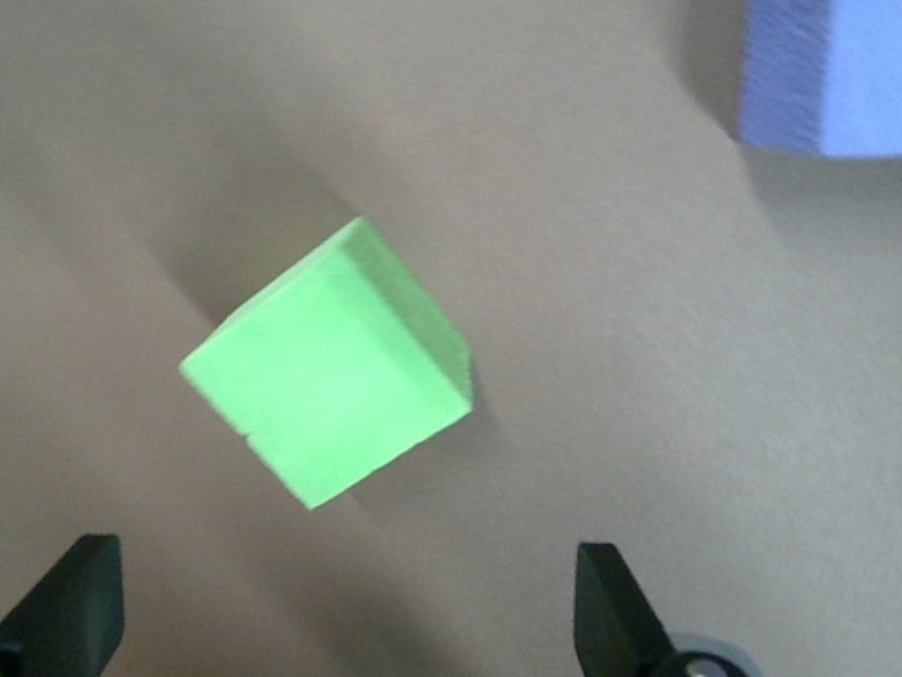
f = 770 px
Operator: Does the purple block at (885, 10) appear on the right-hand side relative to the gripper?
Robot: yep
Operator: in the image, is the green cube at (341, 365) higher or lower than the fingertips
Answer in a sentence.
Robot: In the image, the green cube at (341, 365) appears higher than the fingertips.
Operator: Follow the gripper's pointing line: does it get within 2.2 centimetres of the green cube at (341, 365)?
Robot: nope
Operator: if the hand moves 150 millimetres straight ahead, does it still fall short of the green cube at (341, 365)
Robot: nope
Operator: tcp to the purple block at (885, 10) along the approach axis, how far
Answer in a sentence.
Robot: The along-axis distance from the fingertips to the purple block at (885, 10) works out to 35 millimetres.
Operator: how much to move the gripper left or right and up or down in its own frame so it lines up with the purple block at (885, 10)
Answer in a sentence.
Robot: To center the purple block at (885, 10) on the tool axis, the gripper moves 130 millimetres to the right and 128 millimetres up.
